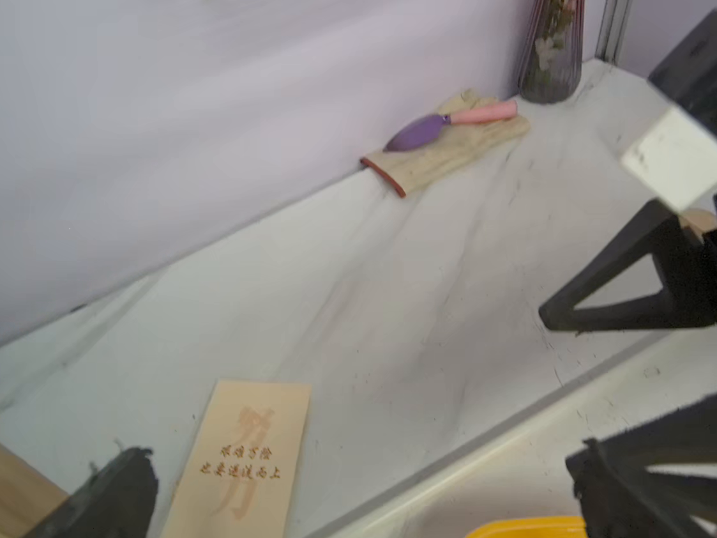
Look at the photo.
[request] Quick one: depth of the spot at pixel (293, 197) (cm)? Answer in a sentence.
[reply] Measured from the camera, the spot at pixel (293, 197) is 66 cm away.
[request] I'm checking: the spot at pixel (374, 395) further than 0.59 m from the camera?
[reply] No.
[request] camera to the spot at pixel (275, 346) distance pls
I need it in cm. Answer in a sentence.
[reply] The spot at pixel (275, 346) lies at roughly 48 cm from the camera.
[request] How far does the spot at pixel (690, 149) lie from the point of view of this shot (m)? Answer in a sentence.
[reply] The depth of the spot at pixel (690, 149) is 0.12 m.
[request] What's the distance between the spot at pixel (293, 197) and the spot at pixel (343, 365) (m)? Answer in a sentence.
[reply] Measured in 3D, the distance from the spot at pixel (293, 197) to the spot at pixel (343, 365) is 0.29 m.
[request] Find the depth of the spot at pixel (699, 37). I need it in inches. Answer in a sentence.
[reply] The z-distance from the camera to the spot at pixel (699, 37) is 5 in.
